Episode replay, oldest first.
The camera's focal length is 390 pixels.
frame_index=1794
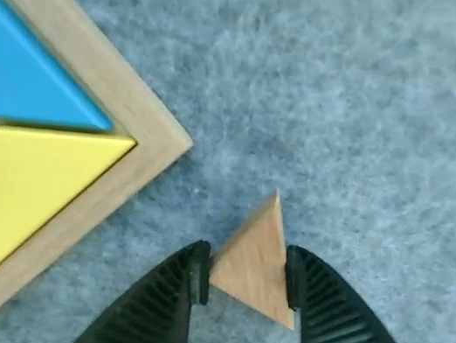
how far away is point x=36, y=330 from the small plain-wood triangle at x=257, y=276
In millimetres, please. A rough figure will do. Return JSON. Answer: {"value_mm": 80}
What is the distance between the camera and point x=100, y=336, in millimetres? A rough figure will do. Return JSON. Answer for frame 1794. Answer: {"value_mm": 84}
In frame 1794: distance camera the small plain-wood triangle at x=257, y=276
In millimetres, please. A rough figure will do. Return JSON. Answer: {"value_mm": 111}
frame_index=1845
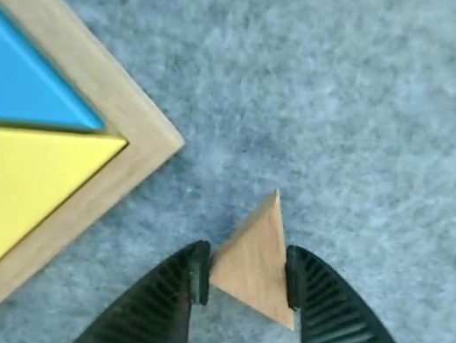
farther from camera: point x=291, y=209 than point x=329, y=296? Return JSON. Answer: {"value": true}
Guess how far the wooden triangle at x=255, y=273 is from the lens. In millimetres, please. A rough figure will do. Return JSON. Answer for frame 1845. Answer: {"value_mm": 111}
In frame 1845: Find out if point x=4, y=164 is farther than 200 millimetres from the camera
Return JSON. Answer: {"value": false}
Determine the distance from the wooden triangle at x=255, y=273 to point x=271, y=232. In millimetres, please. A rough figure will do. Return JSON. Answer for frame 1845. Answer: {"value_mm": 13}
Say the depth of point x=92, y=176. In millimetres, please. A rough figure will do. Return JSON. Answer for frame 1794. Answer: {"value_mm": 111}
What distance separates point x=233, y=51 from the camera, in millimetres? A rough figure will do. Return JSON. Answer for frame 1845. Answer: {"value_mm": 110}
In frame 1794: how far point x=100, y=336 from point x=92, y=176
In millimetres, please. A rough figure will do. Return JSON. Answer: {"value_mm": 44}
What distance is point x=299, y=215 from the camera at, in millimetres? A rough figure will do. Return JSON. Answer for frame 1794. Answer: {"value_mm": 120}
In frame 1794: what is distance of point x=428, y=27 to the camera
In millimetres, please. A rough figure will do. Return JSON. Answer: {"value_mm": 105}
